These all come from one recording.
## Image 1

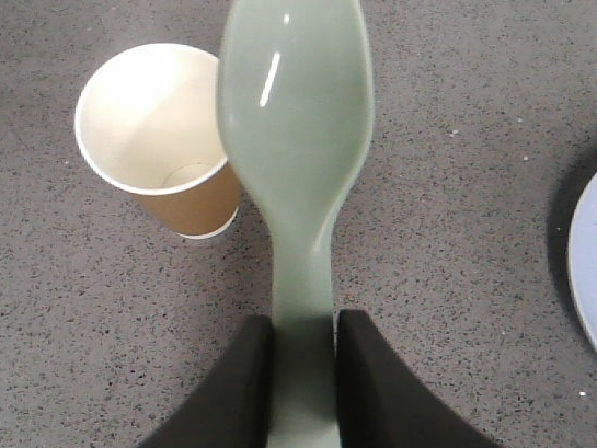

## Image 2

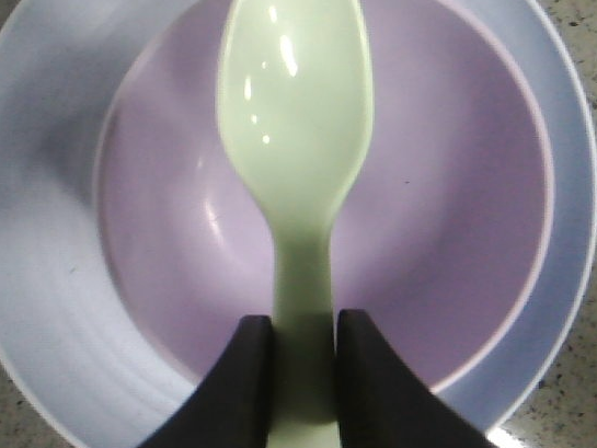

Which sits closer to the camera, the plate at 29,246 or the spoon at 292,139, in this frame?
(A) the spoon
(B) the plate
A
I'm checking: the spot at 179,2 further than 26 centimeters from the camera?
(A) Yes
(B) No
B
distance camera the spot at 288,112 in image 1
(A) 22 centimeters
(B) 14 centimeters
B
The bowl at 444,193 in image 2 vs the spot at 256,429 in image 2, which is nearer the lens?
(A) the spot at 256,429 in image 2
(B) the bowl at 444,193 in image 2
A
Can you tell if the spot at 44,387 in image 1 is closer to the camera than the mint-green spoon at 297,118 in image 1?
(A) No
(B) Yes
A
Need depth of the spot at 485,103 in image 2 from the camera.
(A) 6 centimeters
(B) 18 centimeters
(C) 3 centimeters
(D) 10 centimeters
B
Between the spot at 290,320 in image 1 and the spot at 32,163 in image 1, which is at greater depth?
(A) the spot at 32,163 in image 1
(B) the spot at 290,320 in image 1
A
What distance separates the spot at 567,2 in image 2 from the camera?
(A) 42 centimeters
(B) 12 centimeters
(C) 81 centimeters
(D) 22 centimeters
D
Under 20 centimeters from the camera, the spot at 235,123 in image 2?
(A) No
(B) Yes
B
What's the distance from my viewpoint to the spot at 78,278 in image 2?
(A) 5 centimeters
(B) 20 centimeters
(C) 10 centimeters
B
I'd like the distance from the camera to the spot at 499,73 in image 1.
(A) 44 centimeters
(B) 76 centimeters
A
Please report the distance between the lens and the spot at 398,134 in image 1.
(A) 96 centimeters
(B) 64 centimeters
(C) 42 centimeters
C
